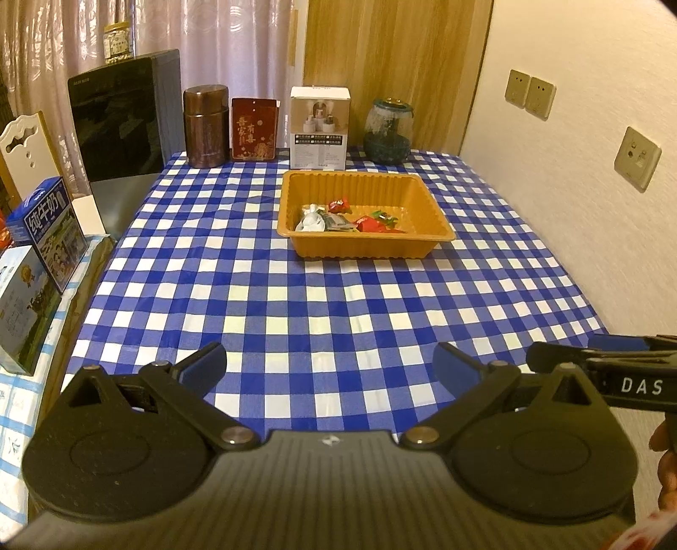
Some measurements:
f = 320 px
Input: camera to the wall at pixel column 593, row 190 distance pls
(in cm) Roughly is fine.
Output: 44 centimeters
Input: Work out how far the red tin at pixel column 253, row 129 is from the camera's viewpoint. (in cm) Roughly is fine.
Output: 68 centimeters
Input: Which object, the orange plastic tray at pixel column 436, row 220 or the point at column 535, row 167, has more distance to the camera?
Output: the point at column 535, row 167
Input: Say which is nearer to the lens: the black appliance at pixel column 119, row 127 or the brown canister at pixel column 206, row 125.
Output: the brown canister
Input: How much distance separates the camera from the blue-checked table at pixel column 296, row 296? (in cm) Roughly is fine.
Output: 44 centimeters
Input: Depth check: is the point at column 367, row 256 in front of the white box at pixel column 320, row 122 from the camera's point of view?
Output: yes
